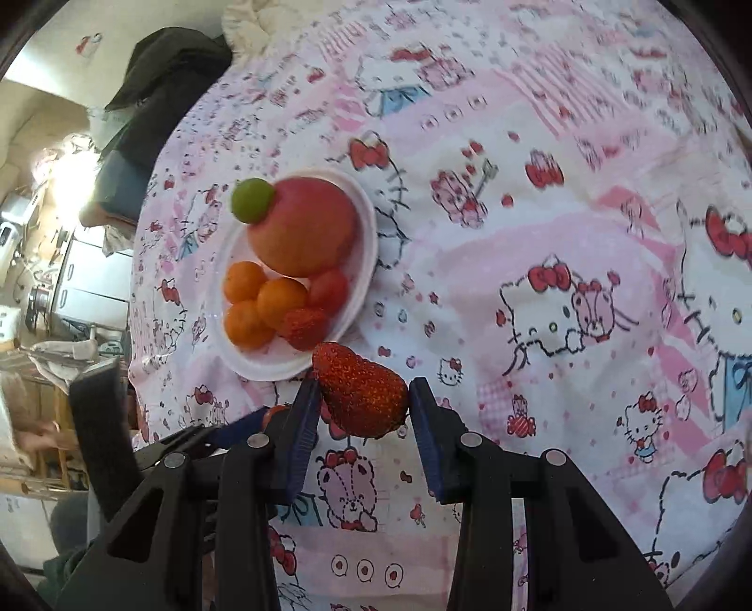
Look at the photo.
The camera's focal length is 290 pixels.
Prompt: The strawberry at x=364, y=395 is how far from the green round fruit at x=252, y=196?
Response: About 14.7 centimeters apart.

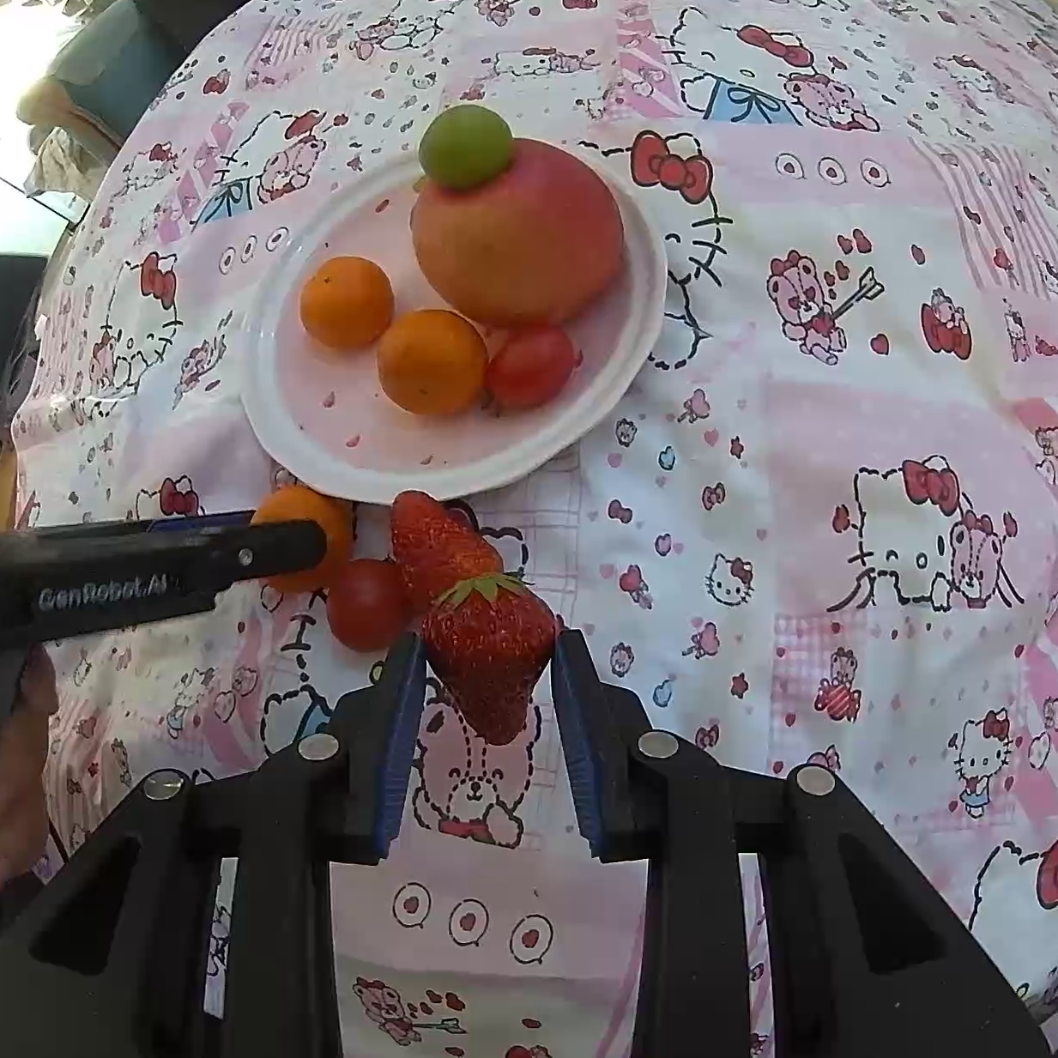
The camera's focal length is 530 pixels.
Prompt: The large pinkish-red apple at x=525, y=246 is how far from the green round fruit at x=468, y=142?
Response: About 4.2 centimeters apart.

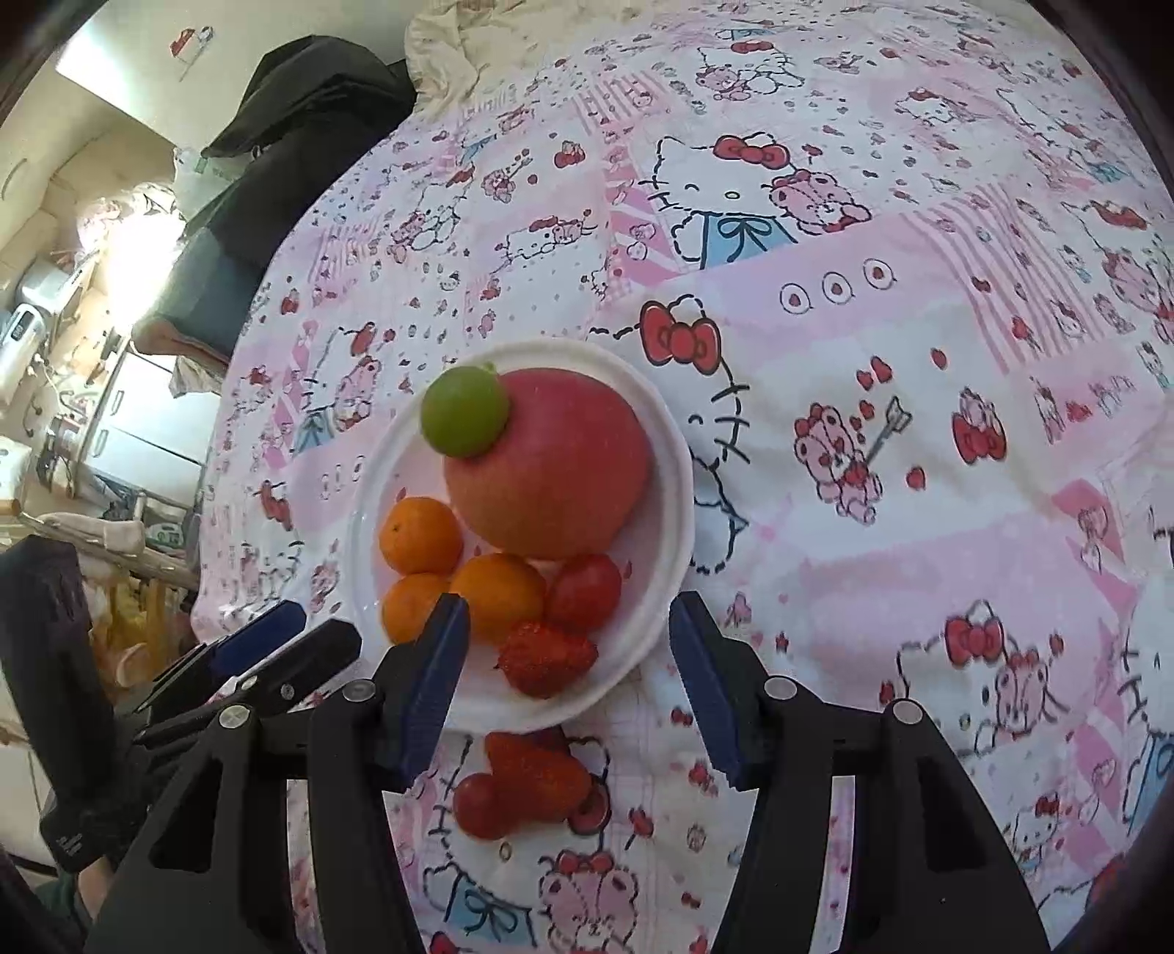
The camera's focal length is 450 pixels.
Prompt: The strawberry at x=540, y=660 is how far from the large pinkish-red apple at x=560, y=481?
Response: About 6.6 centimeters apart.

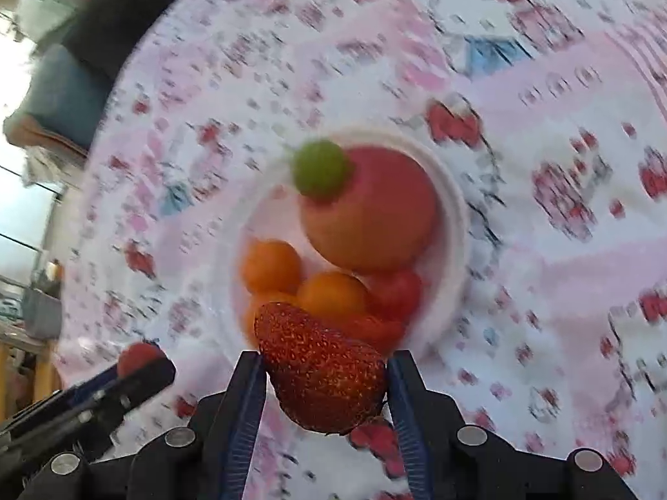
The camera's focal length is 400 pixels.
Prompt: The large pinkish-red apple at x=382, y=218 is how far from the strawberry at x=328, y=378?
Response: About 11.6 centimeters apart.

